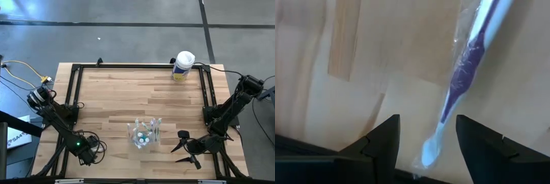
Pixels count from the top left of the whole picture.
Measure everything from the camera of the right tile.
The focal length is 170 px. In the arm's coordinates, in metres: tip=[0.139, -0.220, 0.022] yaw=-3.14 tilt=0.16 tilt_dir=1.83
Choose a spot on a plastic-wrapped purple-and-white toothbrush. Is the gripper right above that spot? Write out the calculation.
Plastic-wrapped purple-and-white toothbrush: pixel (462, 82)
Going straight down, the gripper lands at: (425, 110)
Gap right in the image: about 0.021 m
Gap up in the image: about 0.026 m
Image right, in the arm's axes = (cos(yaw), sin(yaw)) = (cos(-3.14), sin(-3.14)) = (-1.000, -0.002)
Image up, in the arm's axes = (-sin(yaw), cos(yaw)) = (0.002, -1.000)
Move = gap right * image right + gap up * image up = 0.021 * (-1.000, -0.002) + 0.026 * (0.002, -1.000) = (-0.021, -0.026) m
New position = tip + move = (0.139, -0.220) + (-0.021, -0.026) = (0.118, -0.246) m
Length of the move = sqrt((-0.021)^2 + (-0.026)^2) = 0.033 m
Lined up (within 0.02 m)? 0.033 >= 0.02, so no
